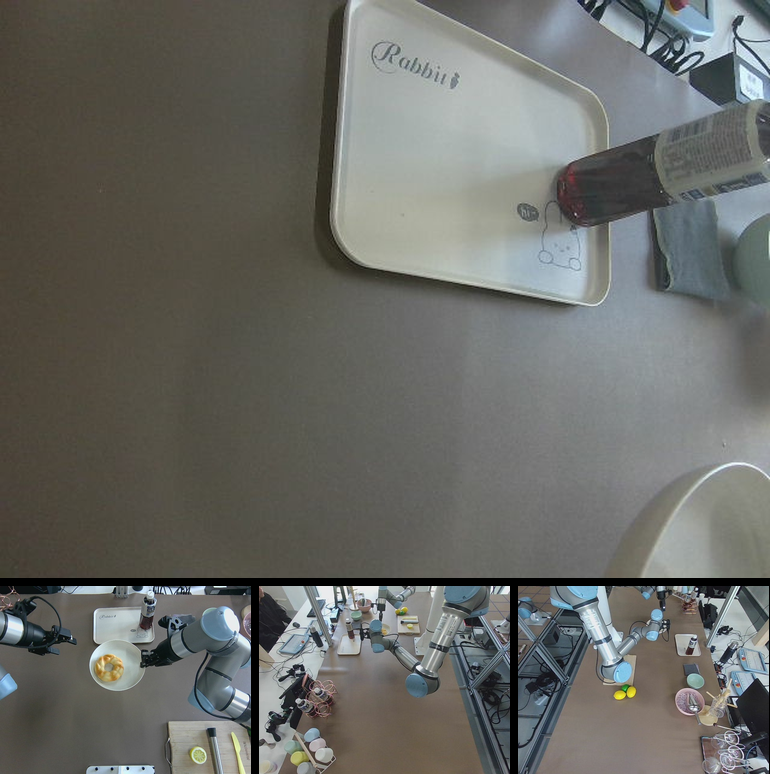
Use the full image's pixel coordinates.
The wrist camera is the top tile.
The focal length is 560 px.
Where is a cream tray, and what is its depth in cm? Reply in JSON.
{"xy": [457, 158], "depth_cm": 46.6}
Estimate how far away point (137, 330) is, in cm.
31.7
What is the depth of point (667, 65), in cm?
78.2
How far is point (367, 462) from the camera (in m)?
0.39
